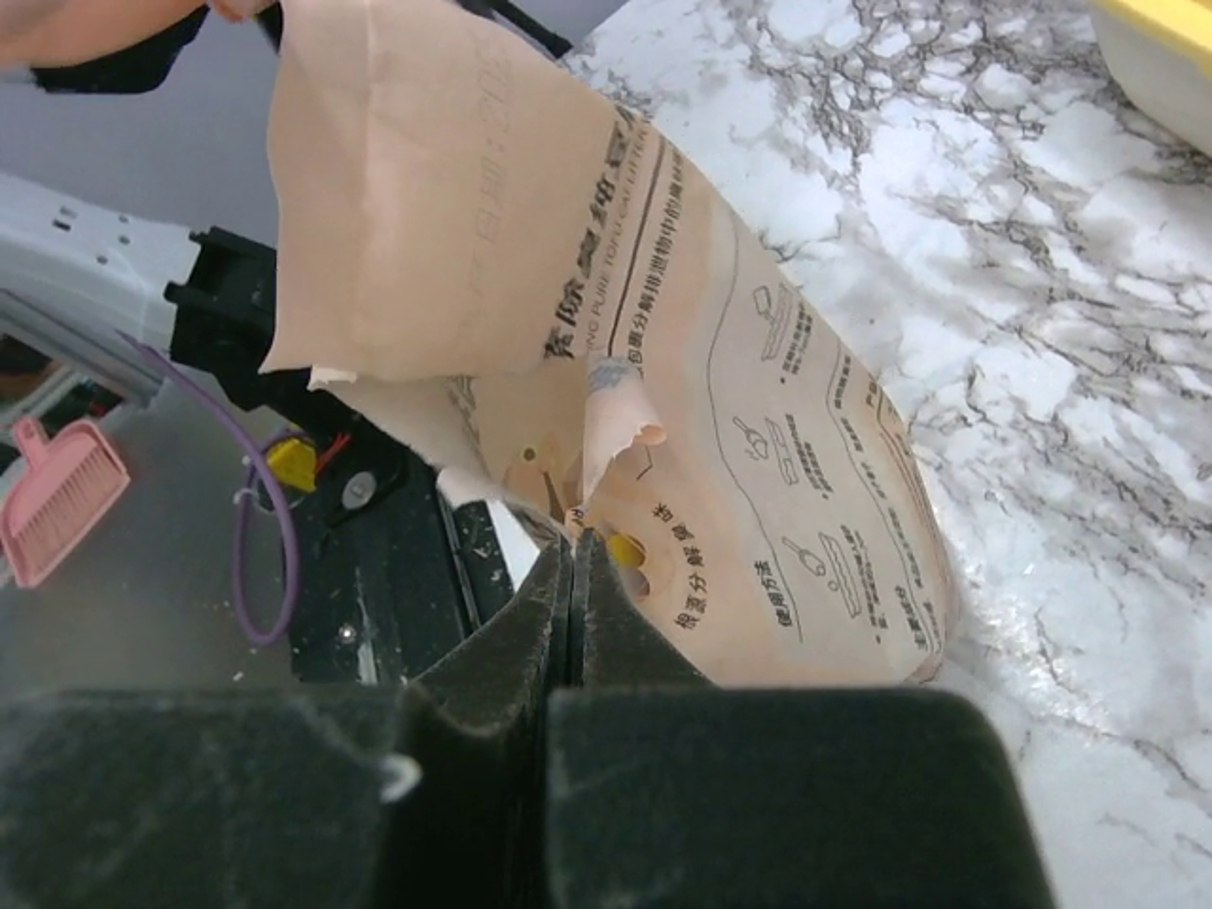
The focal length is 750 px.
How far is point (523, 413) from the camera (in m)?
0.160
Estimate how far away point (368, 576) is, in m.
0.463
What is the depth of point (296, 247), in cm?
12.5
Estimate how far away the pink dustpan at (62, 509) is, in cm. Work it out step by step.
Real size ≈ 15.0 cm
Edge pixels: (54, 568), (76, 422)
Size in pixels = sqrt((76 - 54)^2 + (568 - 422)^2) = 148 px
Depth = focal length * real size / size in pixels = 750 * 15.0 / 148 = 76.0 cm
